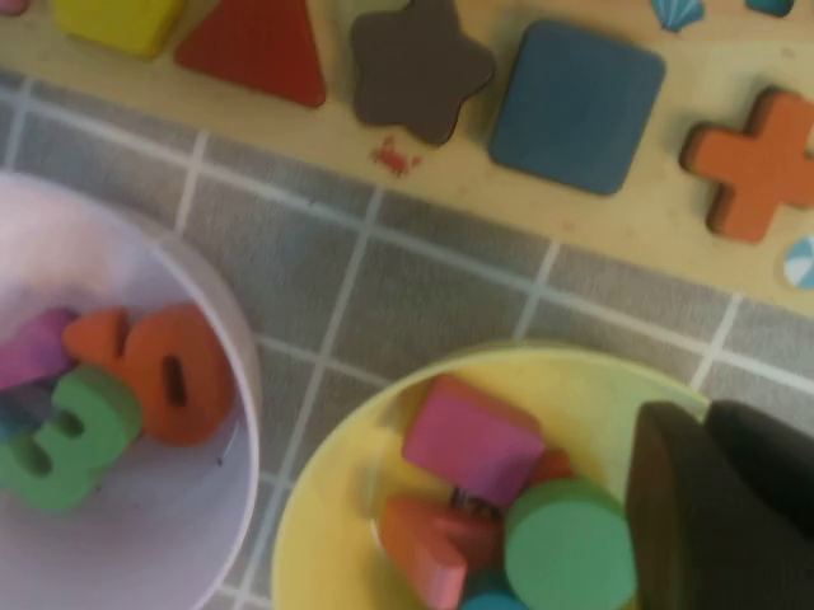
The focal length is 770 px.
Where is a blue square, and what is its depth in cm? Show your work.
Location: (583, 89)
Edge pixels: (554, 180), (601, 35)
Size in pixels = sqrt((601 - 554)^2 + (180 - 35)^2) = 152 px
Actual size ≈ 3.3 cm
Distance = focal length * actual size / size in pixels = 770 * 3.3 / 152 = 16.7 cm
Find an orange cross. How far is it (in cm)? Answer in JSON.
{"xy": [765, 168], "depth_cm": 17.9}
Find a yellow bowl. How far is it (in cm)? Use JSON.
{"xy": [583, 394], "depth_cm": 20.3}
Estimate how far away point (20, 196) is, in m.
0.20
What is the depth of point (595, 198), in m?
0.19
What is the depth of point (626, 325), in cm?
20.2
